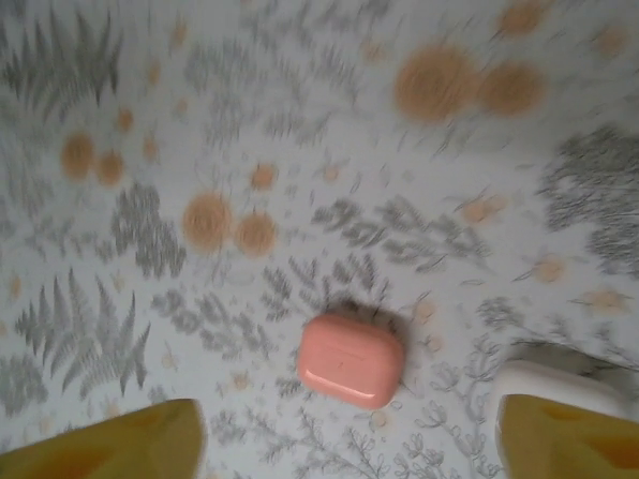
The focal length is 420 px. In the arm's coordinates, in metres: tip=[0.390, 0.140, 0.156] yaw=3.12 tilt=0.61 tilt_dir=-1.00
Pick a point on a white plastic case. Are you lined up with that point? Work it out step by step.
White plastic case: at (558, 384)
Where the gripper would land if lowered vertically: (445, 335)
Error right in the image ≈ 0.053 m
Error up in the image ≈ -0.019 m
Image right, in the arm's axes = (cos(yaw), sin(yaw)) = (cos(3.12), sin(3.12)) = (-1.000, 0.022)
Image up, in the arm's axes = (-sin(yaw), cos(yaw)) = (-0.022, -1.000)
Move = error right × image right + error up × image up = 0.053 × (-1.000, 0.022) + (-0.019) × (-0.022, -1.000) = (-0.053, 0.020) m
Goal = tip + move = (0.390, 0.140) + (-0.053, 0.020) = (0.337, 0.160) m
Distance to move = √((-0.053)² + 0.020²) = 0.057 m
Lined up (within 0.02 m)? 0.057 ≥ 0.02, so no
